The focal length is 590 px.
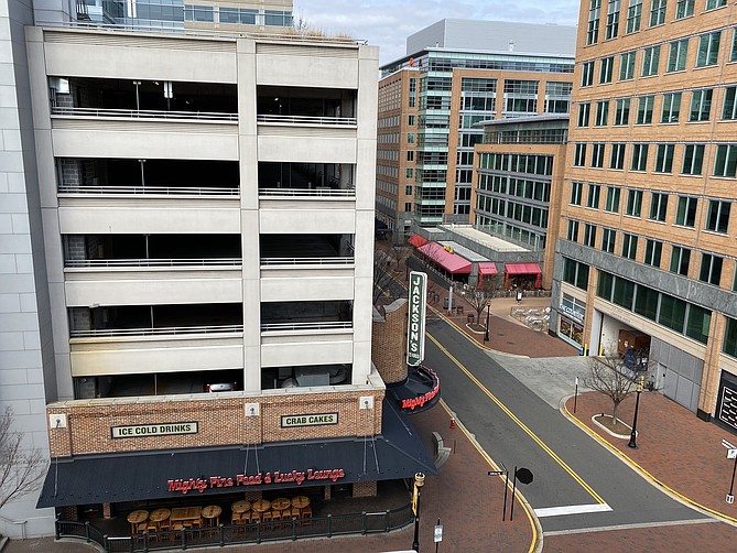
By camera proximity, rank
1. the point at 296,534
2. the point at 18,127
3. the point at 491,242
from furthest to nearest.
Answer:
the point at 491,242 → the point at 296,534 → the point at 18,127

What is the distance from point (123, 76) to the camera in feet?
74.2

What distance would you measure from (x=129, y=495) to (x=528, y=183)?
189ft

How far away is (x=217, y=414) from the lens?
83.7 feet

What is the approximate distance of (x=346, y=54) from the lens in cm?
2395

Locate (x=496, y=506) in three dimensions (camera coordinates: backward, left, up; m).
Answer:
(-27.85, -6.08, -10.93)

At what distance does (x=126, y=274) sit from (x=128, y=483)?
8.45m

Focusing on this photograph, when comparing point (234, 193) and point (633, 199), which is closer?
point (234, 193)

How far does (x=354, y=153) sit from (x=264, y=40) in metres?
5.69

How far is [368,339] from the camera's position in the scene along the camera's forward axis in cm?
2722

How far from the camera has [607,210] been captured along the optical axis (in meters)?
46.2

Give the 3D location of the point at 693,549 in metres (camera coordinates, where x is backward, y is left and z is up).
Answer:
(-24.96, -13.86, -11.62)

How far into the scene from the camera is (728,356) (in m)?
34.8

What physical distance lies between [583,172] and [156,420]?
3929cm

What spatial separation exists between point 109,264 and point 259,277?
674cm

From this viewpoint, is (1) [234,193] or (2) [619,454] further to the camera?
(2) [619,454]

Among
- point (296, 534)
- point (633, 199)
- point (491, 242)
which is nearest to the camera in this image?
point (296, 534)

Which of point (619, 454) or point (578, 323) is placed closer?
point (619, 454)

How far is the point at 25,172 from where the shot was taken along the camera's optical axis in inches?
853

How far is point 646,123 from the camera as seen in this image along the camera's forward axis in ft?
136

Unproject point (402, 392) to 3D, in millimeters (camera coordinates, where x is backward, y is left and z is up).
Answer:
(-32623, -1903, -6474)

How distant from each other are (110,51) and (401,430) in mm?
20396

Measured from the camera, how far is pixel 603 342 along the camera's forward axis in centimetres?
4864
